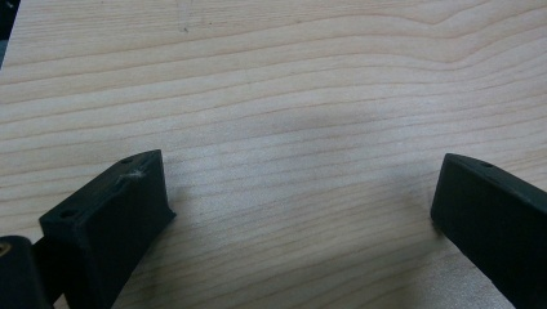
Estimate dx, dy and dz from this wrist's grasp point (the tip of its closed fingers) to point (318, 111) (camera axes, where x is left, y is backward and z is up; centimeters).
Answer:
(-0.9, -0.3, 2.5)

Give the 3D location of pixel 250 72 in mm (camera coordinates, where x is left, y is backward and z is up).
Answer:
(10, -124, 37)

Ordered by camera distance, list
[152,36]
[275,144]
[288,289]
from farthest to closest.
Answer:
[152,36] > [275,144] > [288,289]

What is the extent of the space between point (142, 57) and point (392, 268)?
0.134 metres

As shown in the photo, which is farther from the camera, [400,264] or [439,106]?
[439,106]

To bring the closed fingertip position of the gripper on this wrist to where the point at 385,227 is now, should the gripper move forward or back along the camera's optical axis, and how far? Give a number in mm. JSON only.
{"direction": "back", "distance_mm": 17}

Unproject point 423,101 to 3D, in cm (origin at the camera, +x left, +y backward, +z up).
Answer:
(-6.4, -11.8, 2.3)

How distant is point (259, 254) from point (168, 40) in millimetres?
106

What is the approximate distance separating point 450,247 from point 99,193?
10.6cm

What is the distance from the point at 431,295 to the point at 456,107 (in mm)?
76

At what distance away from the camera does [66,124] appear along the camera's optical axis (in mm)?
114

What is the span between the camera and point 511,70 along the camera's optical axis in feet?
0.411

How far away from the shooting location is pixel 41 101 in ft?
0.389

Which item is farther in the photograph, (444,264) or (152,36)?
(152,36)

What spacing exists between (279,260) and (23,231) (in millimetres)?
89

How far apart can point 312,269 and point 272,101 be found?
0.067m

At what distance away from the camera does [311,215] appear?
0.098m

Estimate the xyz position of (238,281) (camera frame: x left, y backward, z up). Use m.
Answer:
(0.011, -0.090, -0.041)

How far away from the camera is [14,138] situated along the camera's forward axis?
0.111 metres

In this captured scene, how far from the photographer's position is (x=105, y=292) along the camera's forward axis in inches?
2.40

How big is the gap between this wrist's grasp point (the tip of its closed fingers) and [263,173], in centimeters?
1.6

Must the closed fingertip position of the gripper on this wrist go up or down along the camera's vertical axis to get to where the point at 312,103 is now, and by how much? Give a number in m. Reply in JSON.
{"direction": "up", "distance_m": 0.029}

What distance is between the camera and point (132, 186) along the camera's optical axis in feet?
0.229

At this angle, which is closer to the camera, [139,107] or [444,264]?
[444,264]

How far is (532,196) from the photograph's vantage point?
0.061 meters

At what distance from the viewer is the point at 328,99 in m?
0.119

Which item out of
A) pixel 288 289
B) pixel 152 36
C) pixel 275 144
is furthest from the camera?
pixel 152 36
